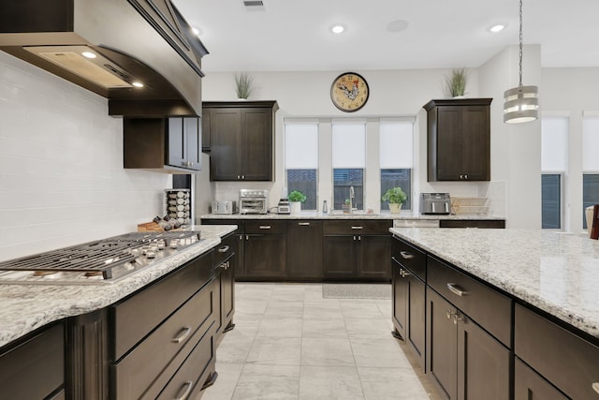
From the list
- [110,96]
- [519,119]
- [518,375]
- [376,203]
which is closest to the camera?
[518,375]

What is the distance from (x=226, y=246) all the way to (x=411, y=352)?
1.63 metres

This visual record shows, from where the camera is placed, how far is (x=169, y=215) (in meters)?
2.75

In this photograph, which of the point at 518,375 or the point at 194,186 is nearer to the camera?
the point at 518,375

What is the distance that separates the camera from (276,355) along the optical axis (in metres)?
2.35

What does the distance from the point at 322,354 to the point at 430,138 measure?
367cm

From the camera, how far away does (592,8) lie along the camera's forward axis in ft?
10.9

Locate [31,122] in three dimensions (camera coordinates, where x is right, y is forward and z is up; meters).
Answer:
(-1.26, 1.43, 0.36)

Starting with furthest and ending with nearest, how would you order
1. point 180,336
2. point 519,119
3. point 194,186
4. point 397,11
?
point 194,186, point 397,11, point 519,119, point 180,336

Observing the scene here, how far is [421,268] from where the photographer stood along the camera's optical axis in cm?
193

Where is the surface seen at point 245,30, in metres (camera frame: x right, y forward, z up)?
(-0.65, 3.70, 2.06)

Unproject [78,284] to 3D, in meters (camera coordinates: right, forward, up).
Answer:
(-0.71, 0.98, -0.27)

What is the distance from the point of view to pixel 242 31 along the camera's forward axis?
3721mm

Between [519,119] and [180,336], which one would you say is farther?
[519,119]

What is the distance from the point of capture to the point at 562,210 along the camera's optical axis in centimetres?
466

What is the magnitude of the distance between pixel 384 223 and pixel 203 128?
296cm

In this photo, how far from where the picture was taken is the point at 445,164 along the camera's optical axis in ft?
14.6

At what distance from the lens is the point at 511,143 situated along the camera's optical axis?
4027 mm

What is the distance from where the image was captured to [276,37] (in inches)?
152

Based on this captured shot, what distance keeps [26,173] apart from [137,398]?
111cm

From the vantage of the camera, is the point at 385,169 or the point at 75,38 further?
the point at 385,169

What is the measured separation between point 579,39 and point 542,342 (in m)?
4.88

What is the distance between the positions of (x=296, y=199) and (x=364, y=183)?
1.23 meters
